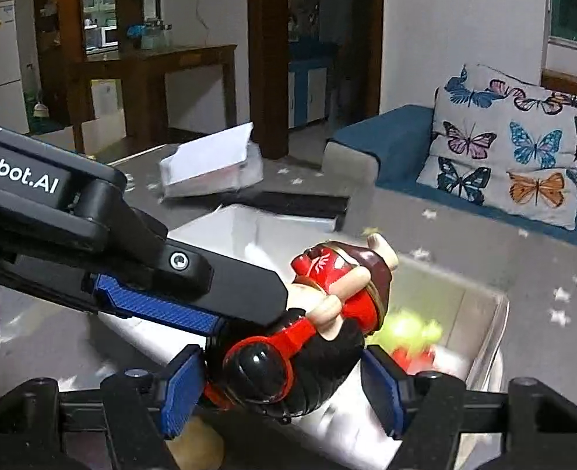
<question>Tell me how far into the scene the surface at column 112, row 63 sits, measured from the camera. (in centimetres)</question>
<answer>It's roughly 220.4 centimetres from the lens.</answer>
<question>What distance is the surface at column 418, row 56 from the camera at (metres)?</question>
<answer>That's 1.930 metres.</answer>
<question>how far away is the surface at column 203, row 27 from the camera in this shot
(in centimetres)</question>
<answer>Maybe 257.6 centimetres.</answer>
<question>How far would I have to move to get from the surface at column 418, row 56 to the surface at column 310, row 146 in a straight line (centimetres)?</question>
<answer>I'd say 130.6 centimetres.</answer>
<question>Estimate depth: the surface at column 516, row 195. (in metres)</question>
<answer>1.370 metres from the camera.</answer>
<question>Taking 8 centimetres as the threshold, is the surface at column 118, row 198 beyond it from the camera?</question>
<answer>yes</answer>
